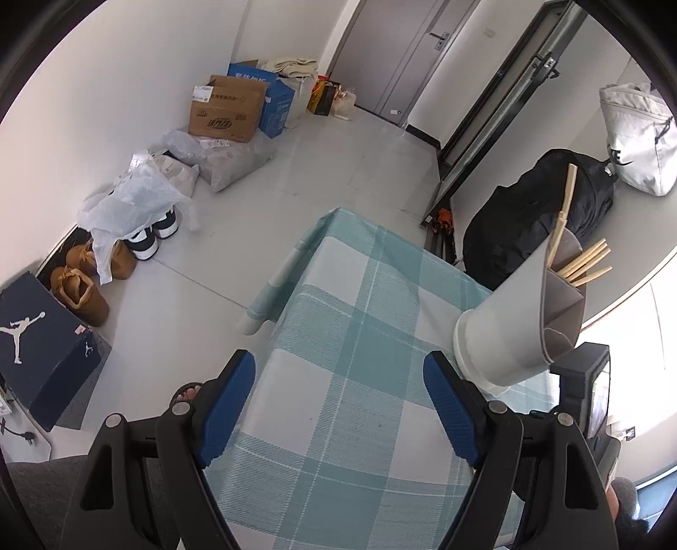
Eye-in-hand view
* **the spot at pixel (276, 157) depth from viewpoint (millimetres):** 1064
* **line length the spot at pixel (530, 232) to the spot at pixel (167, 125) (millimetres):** 1169
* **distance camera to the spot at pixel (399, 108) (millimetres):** 1915
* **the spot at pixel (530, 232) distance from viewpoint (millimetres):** 432
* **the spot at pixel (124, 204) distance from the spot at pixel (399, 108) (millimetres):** 2309
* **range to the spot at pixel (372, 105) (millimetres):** 1966
